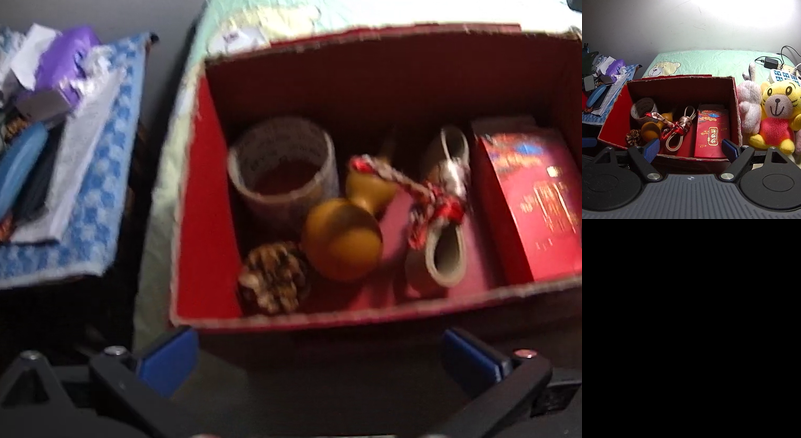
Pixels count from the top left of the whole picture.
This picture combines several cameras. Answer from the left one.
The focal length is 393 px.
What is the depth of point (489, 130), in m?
0.308
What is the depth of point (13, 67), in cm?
40.2
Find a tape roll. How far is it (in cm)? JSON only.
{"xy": [282, 171], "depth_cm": 35.6}
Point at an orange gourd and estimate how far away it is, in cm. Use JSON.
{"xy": [346, 241], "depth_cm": 26.0}
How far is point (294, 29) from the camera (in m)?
0.467
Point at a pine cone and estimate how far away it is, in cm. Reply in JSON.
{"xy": [273, 278], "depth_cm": 27.1}
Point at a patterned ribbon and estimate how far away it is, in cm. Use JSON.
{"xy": [442, 206], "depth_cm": 27.3}
